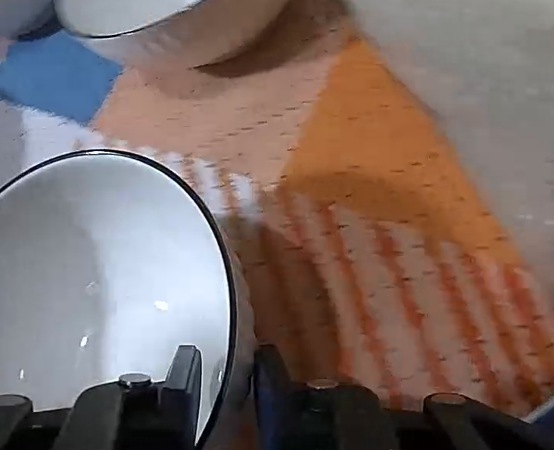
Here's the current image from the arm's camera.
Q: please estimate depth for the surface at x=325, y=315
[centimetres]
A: 19.5 cm.
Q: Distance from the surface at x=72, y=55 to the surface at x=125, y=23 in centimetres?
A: 7.6 cm.
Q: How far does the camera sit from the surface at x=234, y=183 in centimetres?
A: 23.4 cm.
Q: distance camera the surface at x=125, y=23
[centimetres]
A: 26.4 cm.
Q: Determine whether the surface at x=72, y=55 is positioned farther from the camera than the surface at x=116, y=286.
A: Yes.
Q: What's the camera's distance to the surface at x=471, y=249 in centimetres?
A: 18.6 cm.
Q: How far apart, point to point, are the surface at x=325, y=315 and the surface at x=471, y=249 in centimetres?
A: 5.4 cm.
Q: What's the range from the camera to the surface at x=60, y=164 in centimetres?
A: 16.8 cm.
